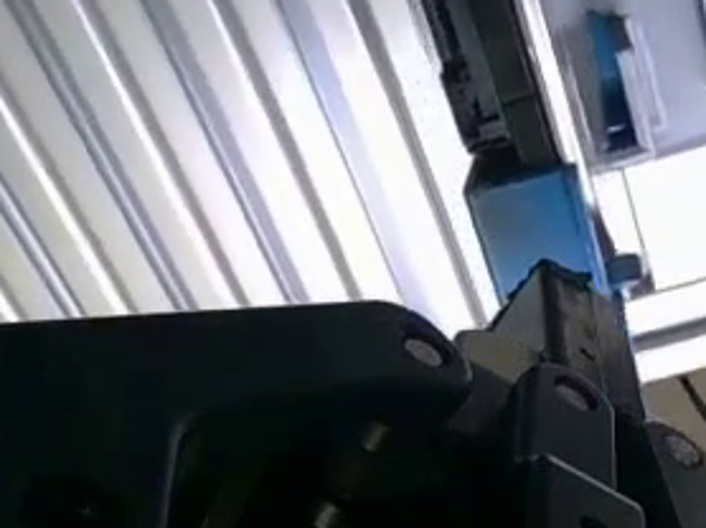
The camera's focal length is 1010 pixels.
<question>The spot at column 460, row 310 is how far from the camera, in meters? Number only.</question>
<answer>0.362</answer>
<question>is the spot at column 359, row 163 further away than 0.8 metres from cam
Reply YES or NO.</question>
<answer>NO.</answer>
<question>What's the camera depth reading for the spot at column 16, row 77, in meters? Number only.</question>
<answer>0.348</answer>
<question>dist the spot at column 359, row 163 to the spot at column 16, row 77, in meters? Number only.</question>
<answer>0.111</answer>
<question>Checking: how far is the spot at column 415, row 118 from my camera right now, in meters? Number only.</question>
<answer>0.332</answer>
